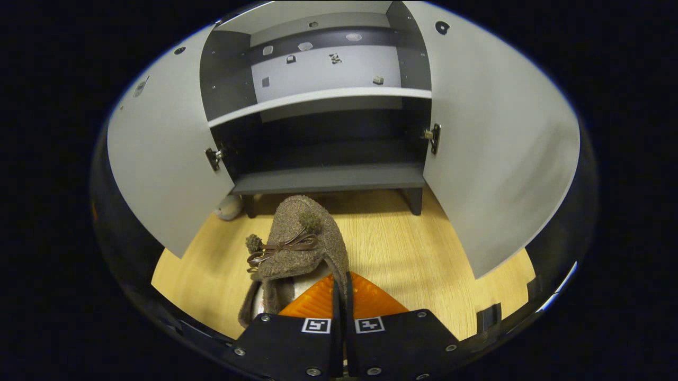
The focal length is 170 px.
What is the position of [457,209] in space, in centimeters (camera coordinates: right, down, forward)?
(17.5, 2.6, 20.6)

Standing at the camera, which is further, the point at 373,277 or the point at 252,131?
the point at 252,131

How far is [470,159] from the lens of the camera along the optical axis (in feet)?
0.54

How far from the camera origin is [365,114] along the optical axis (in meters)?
0.52

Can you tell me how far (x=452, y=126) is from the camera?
19.0cm

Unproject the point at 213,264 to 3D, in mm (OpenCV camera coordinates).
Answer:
(-332, 210, 315)

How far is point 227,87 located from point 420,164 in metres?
0.59

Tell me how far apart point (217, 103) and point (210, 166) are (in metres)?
0.20

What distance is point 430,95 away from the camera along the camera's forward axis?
215 millimetres

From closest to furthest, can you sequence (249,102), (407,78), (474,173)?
(474,173) → (407,78) → (249,102)

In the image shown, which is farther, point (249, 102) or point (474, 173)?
point (249, 102)

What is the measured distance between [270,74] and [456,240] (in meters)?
0.81

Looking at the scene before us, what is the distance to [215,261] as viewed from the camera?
32.3 cm

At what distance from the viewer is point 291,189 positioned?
0.35 meters

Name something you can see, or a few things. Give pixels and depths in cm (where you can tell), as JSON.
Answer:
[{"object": "slipper", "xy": [296, 248]}, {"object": "tabletop", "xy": [424, 253], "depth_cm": 32.0}, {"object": "bench", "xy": [402, 248], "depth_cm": 34.1}, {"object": "cabinet", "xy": [328, 177], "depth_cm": 36.8}]

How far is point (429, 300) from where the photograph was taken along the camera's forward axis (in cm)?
22.8

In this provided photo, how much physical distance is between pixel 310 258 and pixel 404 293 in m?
0.25

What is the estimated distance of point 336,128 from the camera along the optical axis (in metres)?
0.56
